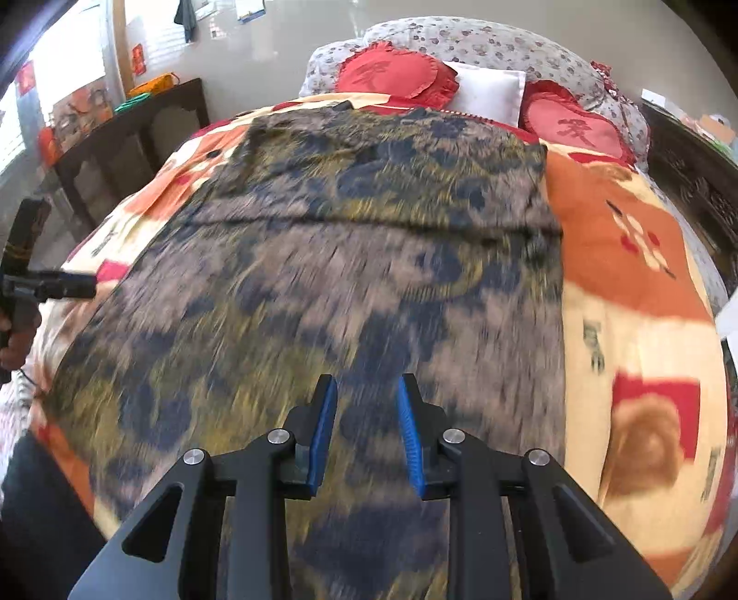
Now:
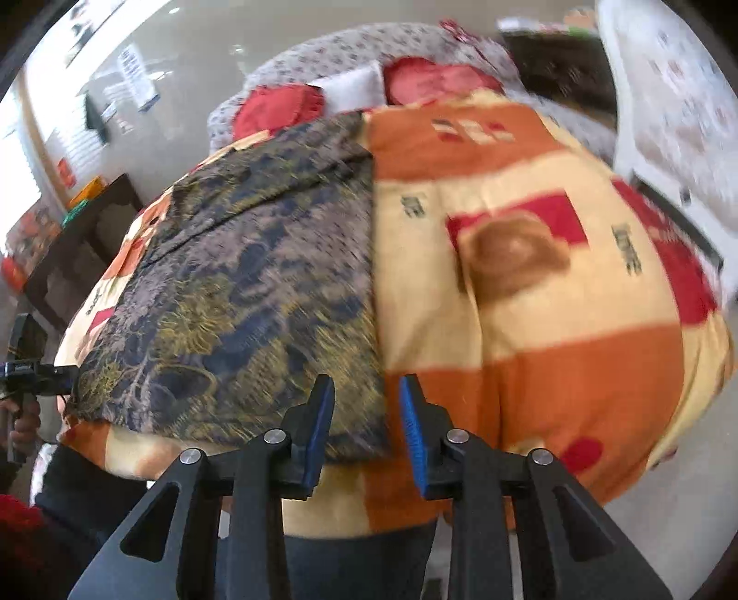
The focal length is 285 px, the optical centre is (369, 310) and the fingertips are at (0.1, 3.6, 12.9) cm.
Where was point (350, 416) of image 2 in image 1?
out of view
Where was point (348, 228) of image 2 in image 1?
[538, 369]
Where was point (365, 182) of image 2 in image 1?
[557, 283]
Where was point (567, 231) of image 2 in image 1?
[688, 440]
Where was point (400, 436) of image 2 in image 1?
out of view
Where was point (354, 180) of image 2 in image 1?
[546, 271]
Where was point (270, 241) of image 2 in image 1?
[419, 330]
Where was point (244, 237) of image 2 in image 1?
[366, 286]
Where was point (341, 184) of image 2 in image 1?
[527, 267]
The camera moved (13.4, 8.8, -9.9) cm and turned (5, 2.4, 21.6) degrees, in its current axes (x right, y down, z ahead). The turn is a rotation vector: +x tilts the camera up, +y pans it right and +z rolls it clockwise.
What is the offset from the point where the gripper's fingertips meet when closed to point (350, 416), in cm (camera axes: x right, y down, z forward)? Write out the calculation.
In image 1: out of view, so can't triangulate
Depth ≈ 13.5 cm
Right of the camera ≈ -0.9 cm
Down from the camera ≈ 5.3 cm
Offset = (right, down, depth) − fingertips = (-0.9, 5.3, 13.5) − (0.1, 3.6, 12.9) = (-1.0, 1.7, 0.6) cm
Between the fingers? maybe
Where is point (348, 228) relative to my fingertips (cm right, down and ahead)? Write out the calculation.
In image 1: (538, 369)
Lens distortion: too large to triangulate
Depth ≈ 25.5 cm
Right of the camera ≈ -2.0 cm
Down from the camera ≈ -7.6 cm
Offset = (right, down, depth) − fingertips = (-2.0, -7.6, 25.5) − (0.1, 3.6, 12.9) = (-2.1, -11.2, 12.6) cm
Between the fingers? no
